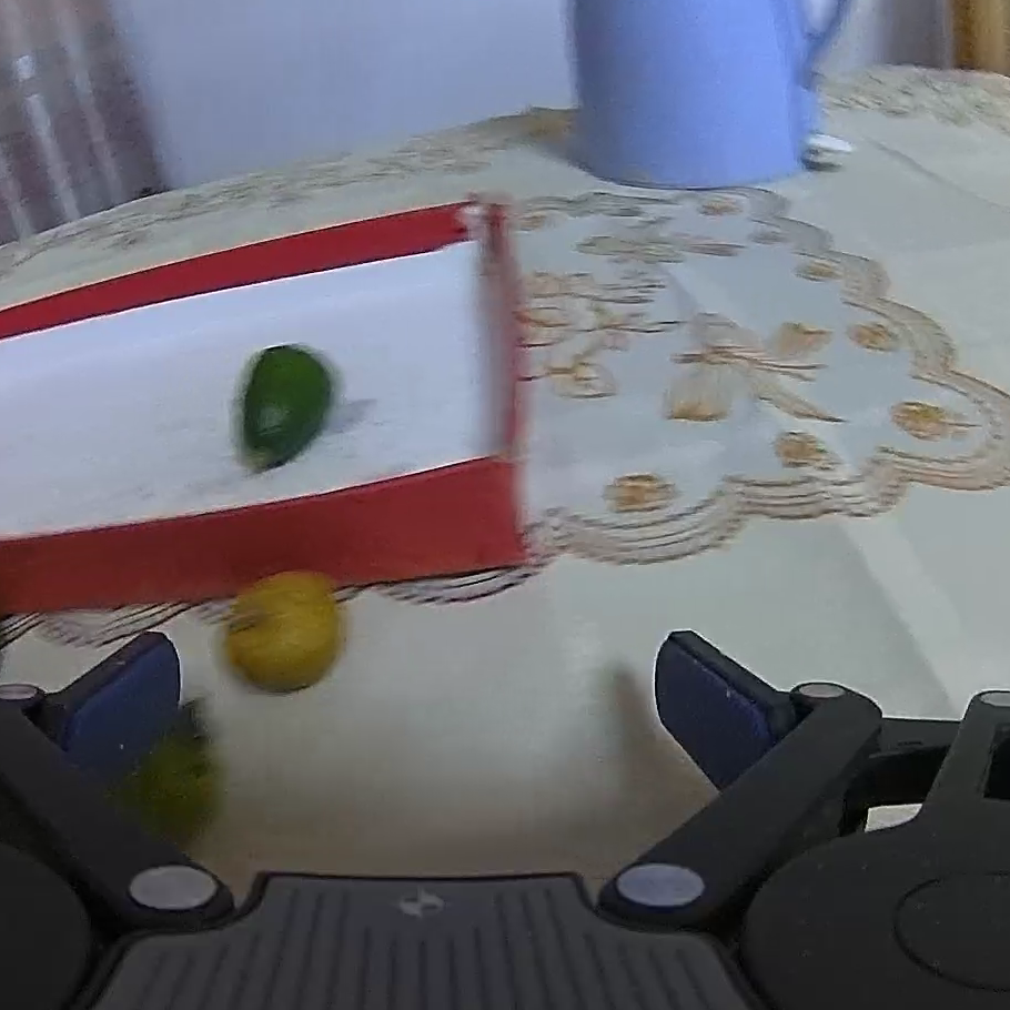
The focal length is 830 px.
Moving straight at a fixed speed, which of the dark green oval fruit at 286,394 or the blue kettle would take the camera fewer seconds to touch? Format: JSON
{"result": "the dark green oval fruit"}
If the robot exchanged the positions of the blue kettle and the dark green oval fruit at 286,394, would the blue kettle appear on the left or right of the dark green oval fruit at 286,394? Format: JSON
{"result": "left"}
Starting above the blue kettle, does the gripper need to move right in the image to reach the dark green oval fruit at 286,394? Format: JSON
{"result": "no"}
Would it be correct to say the dark green oval fruit at 286,394 sits farther from the lens than the blue kettle? Format: JSON
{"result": "no"}
If a report wrongly lists one of the dark green oval fruit at 286,394 or the blue kettle as the smaller, which one does it list? Format: JSON
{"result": "the blue kettle"}
